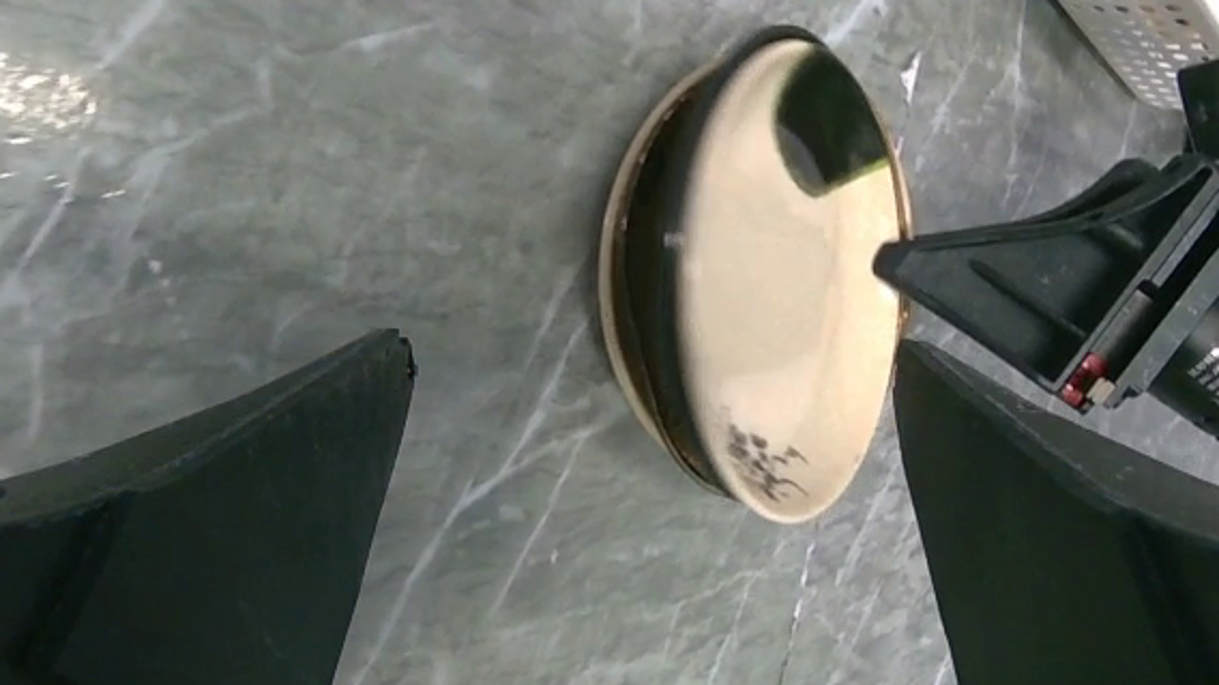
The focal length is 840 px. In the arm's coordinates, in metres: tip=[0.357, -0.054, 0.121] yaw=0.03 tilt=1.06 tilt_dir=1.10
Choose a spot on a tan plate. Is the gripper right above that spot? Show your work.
Tan plate: pixel (752, 325)
Spot straight below the gripper: (412, 312)
Error right in the picture: about 0.105 m
Error up in the picture: about -0.007 m
Picture right, in the arm's axes = (cos(yaw), sin(yaw)) = (cos(0.03), sin(0.03)) = (1.000, 0.030)
Picture up, in the arm's axes = (-sin(yaw), cos(yaw)) = (-0.030, 1.000)
Move = error right * picture right + error up * picture up = 0.105 * (1.000, 0.030) + (-0.007) * (-0.030, 1.000) = (0.105, -0.004) m
New position = tip + move = (0.357, -0.054) + (0.105, -0.004) = (0.462, -0.058) m
Length of the move = sqrt(0.105^2 + (-0.004)^2) = 0.105 m
Lined up (within 0.02 m)? 0.105 >= 0.02, so no
